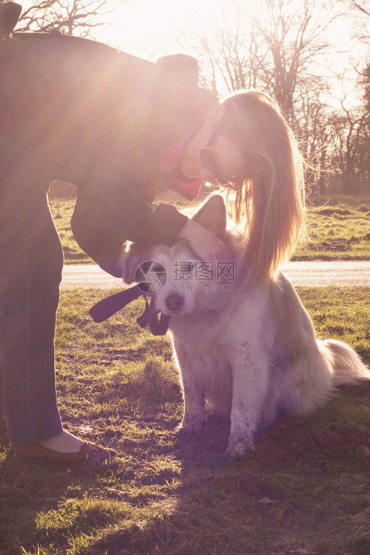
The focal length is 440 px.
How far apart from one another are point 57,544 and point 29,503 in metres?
0.38

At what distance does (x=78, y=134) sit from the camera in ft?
7.84

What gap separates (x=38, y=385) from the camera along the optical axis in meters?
2.60

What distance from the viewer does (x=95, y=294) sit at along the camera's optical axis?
7652 mm

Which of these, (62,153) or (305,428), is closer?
(62,153)

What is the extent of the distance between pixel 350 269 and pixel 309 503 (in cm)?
808

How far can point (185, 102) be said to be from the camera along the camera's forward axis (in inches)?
102

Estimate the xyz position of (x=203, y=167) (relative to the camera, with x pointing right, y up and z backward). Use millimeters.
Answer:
(112, 663, -2623)

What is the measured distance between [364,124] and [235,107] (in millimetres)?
27058

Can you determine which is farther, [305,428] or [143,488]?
[305,428]

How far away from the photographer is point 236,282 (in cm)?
293

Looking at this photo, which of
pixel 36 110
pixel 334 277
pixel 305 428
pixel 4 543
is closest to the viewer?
pixel 4 543

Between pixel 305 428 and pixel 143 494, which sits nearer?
pixel 143 494

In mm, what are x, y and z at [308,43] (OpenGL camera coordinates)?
(6446, 12229, -22828)

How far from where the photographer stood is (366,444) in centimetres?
276

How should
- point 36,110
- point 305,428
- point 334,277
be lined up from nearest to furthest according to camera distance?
point 36,110
point 305,428
point 334,277

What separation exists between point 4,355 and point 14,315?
0.81 ft

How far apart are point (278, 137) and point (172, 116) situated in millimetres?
631

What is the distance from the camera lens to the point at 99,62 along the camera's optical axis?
7.98 ft

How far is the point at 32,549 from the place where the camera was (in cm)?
204

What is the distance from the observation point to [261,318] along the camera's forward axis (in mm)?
3062

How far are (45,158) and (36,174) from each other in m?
0.12

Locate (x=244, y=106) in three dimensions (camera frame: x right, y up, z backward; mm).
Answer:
(350, 1006, -2562)
